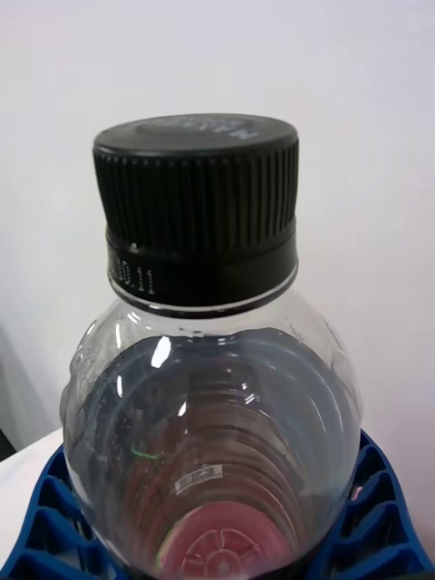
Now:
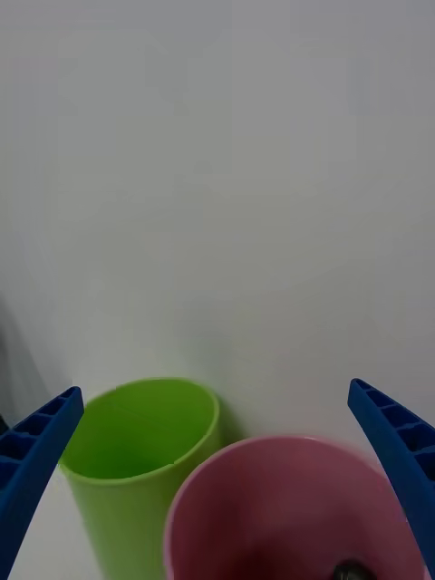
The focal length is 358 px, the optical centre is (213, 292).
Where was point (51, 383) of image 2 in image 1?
[43, 404]
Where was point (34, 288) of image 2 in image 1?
[21, 309]
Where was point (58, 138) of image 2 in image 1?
[32, 159]
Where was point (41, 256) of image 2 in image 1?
[25, 277]
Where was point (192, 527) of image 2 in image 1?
out of view
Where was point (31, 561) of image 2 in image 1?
out of view
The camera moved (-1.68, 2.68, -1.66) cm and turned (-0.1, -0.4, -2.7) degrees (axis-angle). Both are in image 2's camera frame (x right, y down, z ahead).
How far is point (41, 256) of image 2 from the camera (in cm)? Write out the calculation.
In image 1: (25, 277)
Lens distortion: small
With the camera's turn undone = (25, 277) rotated by (0.1, 0.4, 2.7) degrees = (29, 268)
Disparity in x = 29 - 41 = -12 px
Pixels from centre = 29 - 213 = -184 px
Depth = (focal length * move right - pixels from centre * move ahead) / disparity = (358 * (-1.68) - (-184) * (-1.66)) / (-12) = (-601.44 - 305.44) / (-12) = -906.88 / (-12) = 75.6 cm
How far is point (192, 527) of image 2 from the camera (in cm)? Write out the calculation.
In image 1: out of view, so can't triangulate
Estimated depth ~ 27.1 cm
